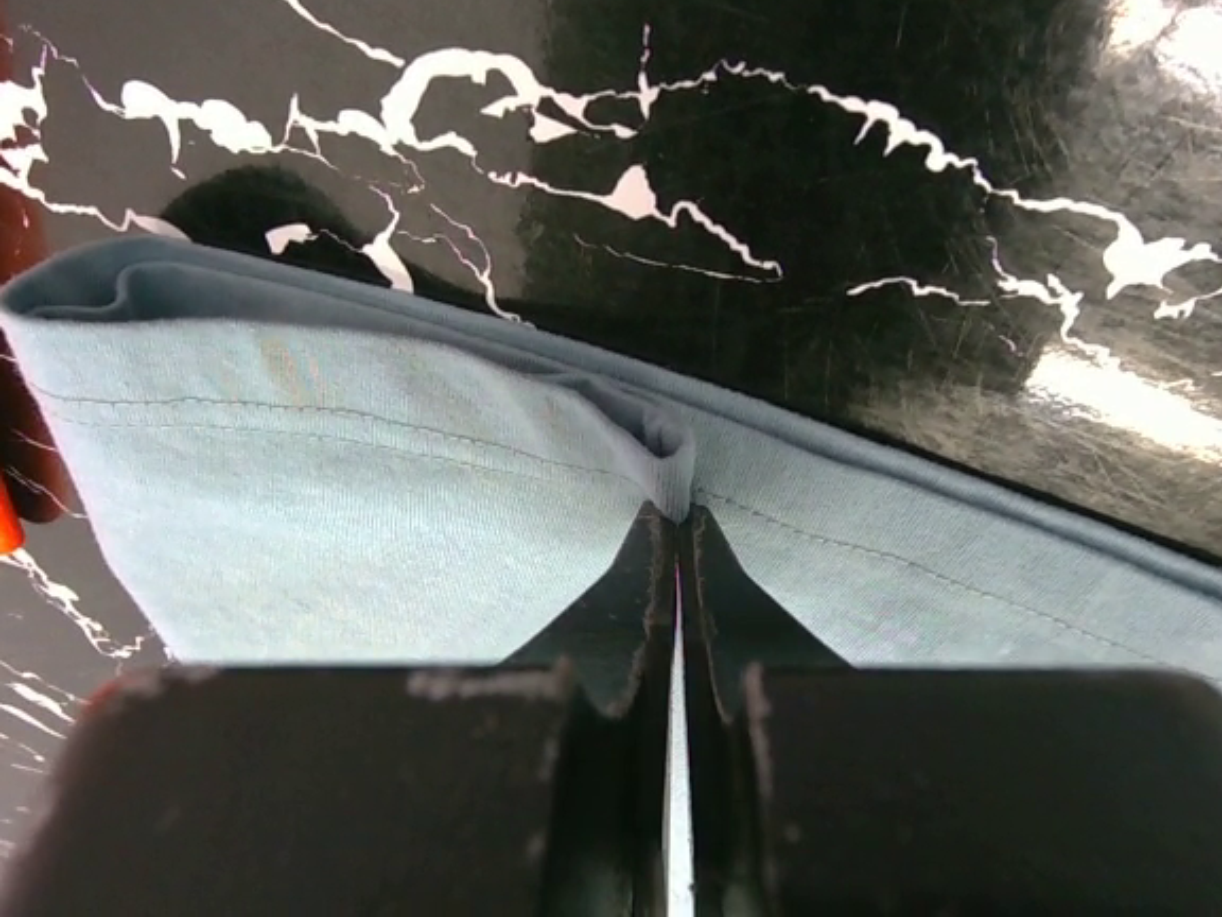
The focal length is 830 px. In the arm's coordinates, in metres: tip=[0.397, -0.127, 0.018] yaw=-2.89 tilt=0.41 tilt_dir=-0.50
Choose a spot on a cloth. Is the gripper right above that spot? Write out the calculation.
Cloth: pixel (327, 470)
Going straight down, the gripper lands at: (691, 496)
Offset right in the picture ≈ -0.070 m
Offset up in the picture ≈ 0.000 m
Picture right, in the arm's axes = (cos(yaw), sin(yaw)) = (cos(-2.89), sin(-2.89)) = (-0.969, -0.249)
Picture up, in the arm's axes = (-sin(yaw), cos(yaw)) = (0.249, -0.969)
Move = offset right × picture right + offset up × picture up = -0.070 × (-0.969, -0.249) + 0.000 × (0.249, -0.969) = (0.068, 0.017) m
New position = tip + move = (0.397, -0.127) + (0.068, 0.017) = (0.465, -0.110) m
Length of the move = √(0.068² + 0.017²) = 0.070 m
Lined up (within 0.02 m)? 0.070 ≥ 0.02, so no
